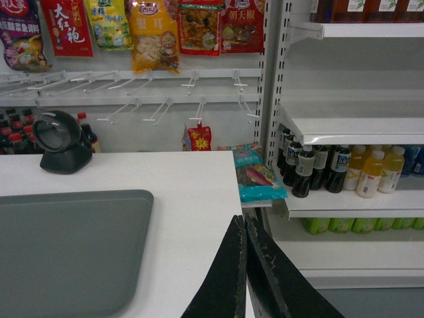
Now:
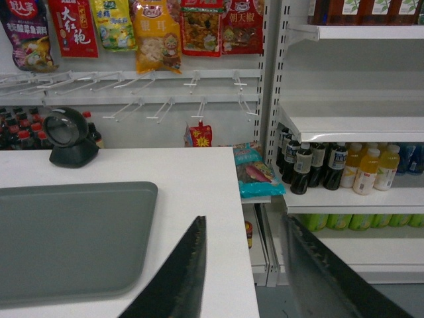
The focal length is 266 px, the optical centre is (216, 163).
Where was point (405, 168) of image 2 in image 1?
[410, 170]
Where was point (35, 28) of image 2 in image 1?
[27, 26]
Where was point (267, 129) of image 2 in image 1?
[267, 130]
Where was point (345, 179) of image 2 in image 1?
[348, 182]
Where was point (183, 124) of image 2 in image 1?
[181, 126]
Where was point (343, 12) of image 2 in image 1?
[348, 9]
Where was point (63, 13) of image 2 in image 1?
[55, 10]
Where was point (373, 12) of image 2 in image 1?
[380, 9]
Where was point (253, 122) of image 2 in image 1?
[253, 123]
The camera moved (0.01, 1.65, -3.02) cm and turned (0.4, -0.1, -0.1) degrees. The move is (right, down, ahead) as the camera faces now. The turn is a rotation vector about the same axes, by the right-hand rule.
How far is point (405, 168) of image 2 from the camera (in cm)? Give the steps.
Same point in image 1: (410, 170)
Lens distortion: small
With the camera's turn undone = (410, 170) rotated by (-0.4, 0.1, 0.1) degrees = (411, 172)
Disparity in x = 411 - 405 = 6 px, too small to triangulate
Depth by eye ~ 113.2 cm
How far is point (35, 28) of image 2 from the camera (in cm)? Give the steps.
Same point in image 1: (27, 26)
Lens distortion: small
With the camera's turn undone = (27, 26) rotated by (-0.4, 0.1, 0.1) degrees = (29, 28)
Disparity in x = 29 - 35 = -6 px, too small to triangulate
Depth by eye ~ 89.8 cm
